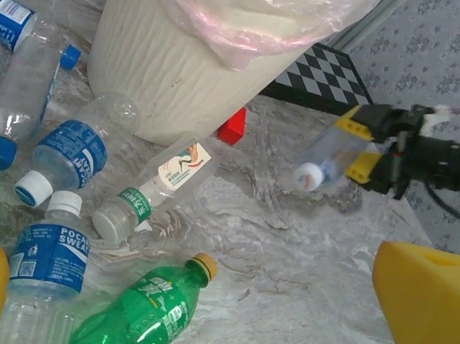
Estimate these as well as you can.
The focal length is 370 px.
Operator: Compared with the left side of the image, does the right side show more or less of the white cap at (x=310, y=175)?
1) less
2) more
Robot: 2)
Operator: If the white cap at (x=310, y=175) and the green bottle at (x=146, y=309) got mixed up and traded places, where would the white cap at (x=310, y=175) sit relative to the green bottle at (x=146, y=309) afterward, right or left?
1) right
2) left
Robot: 2)
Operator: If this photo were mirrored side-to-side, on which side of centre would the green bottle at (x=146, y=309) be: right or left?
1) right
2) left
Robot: 1)
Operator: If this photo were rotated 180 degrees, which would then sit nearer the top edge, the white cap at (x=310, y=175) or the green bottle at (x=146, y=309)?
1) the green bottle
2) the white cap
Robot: 1)
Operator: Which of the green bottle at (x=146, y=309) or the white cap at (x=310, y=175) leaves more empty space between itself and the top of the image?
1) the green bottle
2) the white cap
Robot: 1)
